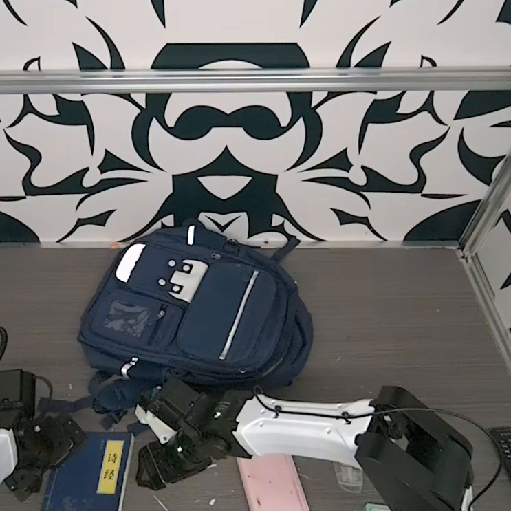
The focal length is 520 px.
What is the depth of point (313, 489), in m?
0.88
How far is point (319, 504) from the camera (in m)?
0.84
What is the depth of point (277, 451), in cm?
63.0
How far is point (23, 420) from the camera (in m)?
0.66
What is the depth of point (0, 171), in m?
1.13
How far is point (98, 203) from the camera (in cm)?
118.8
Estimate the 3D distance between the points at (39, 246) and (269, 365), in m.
0.67
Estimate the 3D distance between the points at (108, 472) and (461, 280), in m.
0.91
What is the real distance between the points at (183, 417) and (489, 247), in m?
0.95
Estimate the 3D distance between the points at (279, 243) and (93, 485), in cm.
71.8
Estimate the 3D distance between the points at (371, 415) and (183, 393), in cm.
27.3
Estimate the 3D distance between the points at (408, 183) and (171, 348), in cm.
64.9
